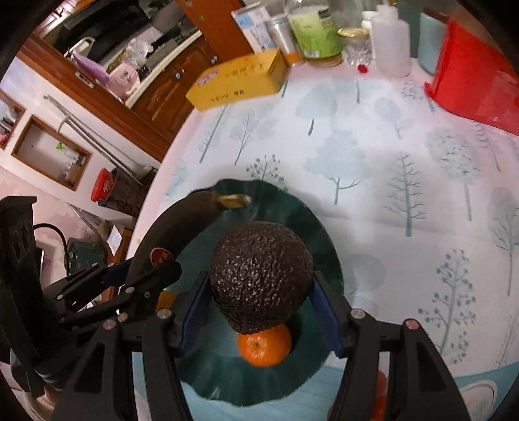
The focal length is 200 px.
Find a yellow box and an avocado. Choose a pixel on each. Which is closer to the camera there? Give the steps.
Yellow box: at (253, 75), depth: about 24.6 cm
Avocado: at (262, 272), depth: about 9.6 cm
Compare the depths: 9.6 < 24.6
Answer: avocado
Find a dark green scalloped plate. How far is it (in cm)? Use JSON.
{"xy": [215, 369], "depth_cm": 16.5}
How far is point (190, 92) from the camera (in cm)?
30.7
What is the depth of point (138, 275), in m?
0.133
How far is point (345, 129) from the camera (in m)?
0.203
